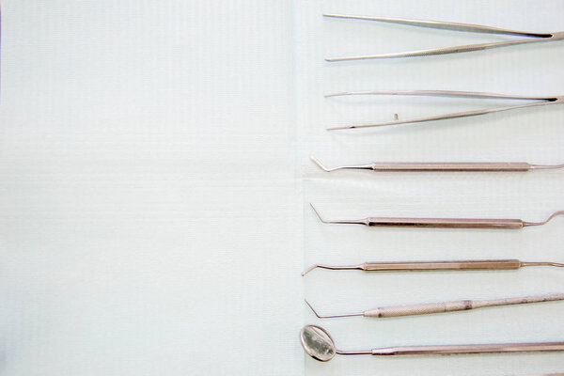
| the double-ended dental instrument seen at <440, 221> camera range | 34 centimetres |
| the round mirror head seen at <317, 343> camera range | 33 centimetres |
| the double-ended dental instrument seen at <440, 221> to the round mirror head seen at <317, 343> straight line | 10 centimetres |
